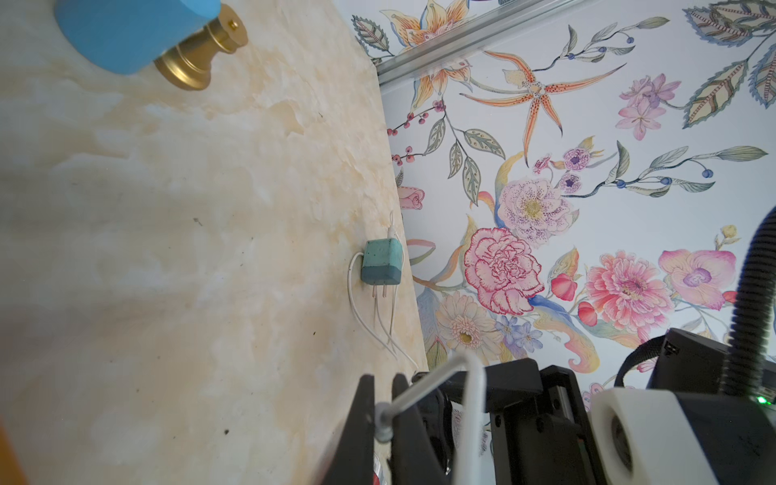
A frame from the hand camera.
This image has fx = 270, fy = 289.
Question: what sideways move puts the gripper in line with the blue cylinder seen at column 122, row 32? Roughly is fine.
Answer: 4 in to the left

Question: Estimate how much forward motion is left before the fingertips draw level with the teal charger seen at column 384, row 253. Roughly is fine.
Answer: 8 in

Question: By how much should the gripper move forward to bring its tips level with the blue cylinder seen at column 122, row 32? Roughly is fine.
Answer: 3 in

